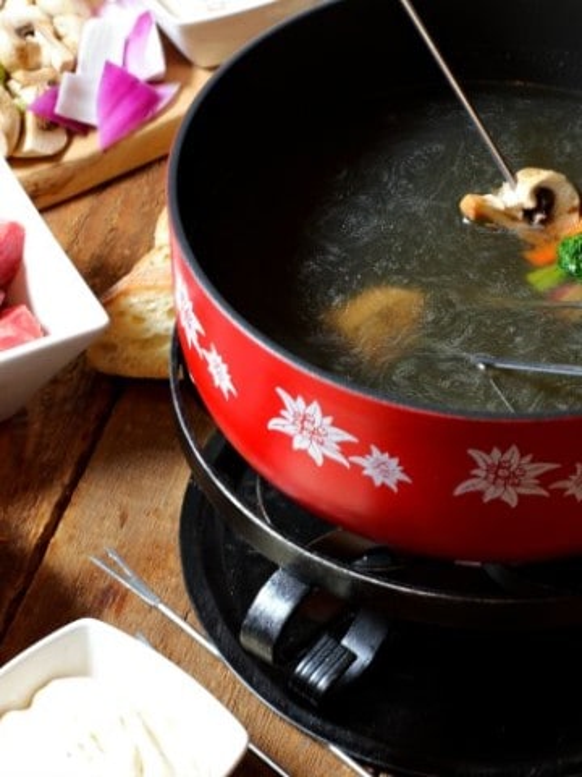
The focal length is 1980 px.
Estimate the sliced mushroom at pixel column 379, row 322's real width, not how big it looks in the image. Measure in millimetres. 34 mm
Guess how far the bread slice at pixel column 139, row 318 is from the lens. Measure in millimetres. 934 mm
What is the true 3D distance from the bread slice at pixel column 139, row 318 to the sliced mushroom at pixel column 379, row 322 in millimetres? 212 mm
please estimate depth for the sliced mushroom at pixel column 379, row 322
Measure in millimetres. 750 mm
